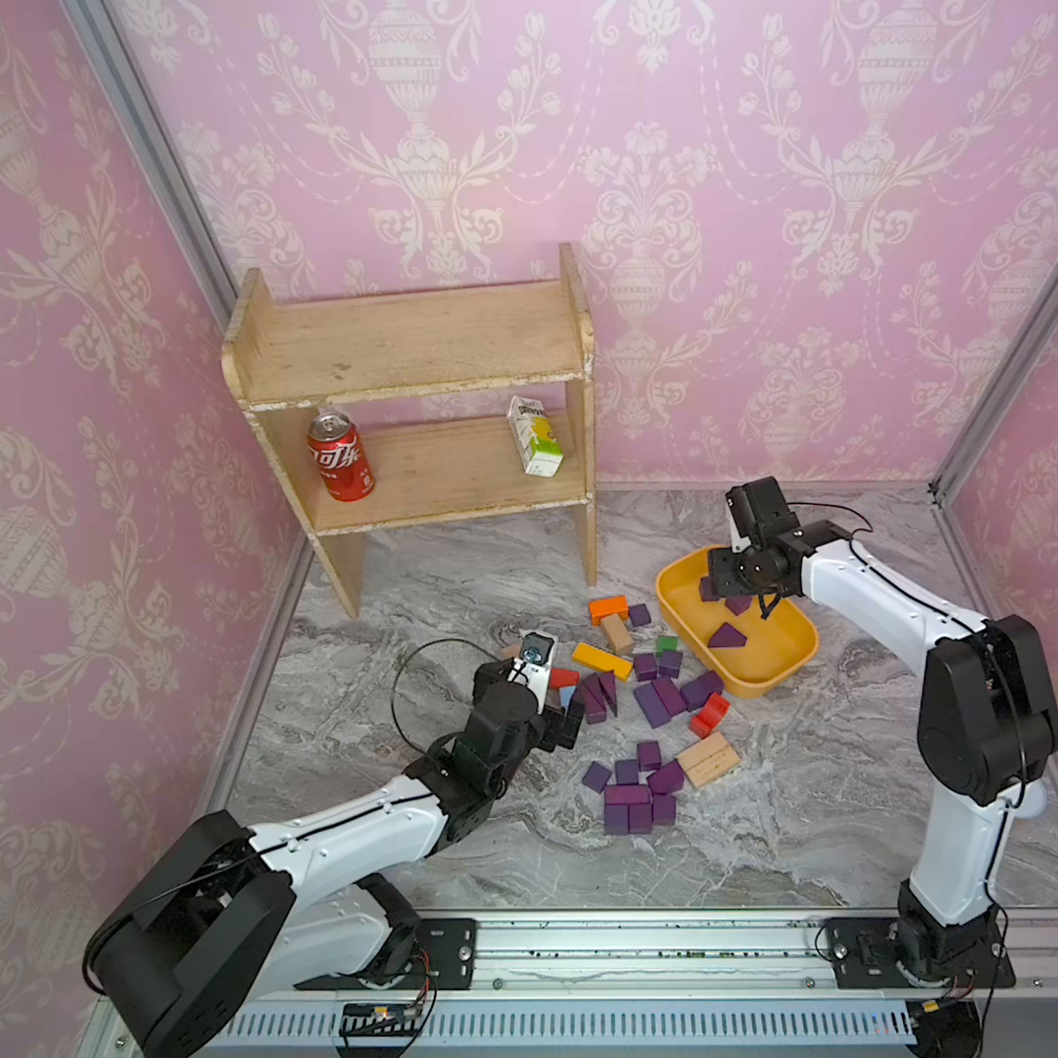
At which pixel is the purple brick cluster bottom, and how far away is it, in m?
(639, 800), 0.856 m
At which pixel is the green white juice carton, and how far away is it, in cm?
(534, 435), 92.4 cm
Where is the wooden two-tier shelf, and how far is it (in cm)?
(427, 472), 95.9 cm
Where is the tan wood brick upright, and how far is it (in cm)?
(621, 641), 99.3 cm
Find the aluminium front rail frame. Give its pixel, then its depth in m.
(547, 987), 0.741 m
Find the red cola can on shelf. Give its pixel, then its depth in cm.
(335, 448), 83.9 cm
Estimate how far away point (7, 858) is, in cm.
62.3
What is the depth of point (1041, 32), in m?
0.719
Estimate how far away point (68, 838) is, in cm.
69.3
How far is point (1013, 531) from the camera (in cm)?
108.0
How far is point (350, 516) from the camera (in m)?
0.906
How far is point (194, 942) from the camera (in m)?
0.418
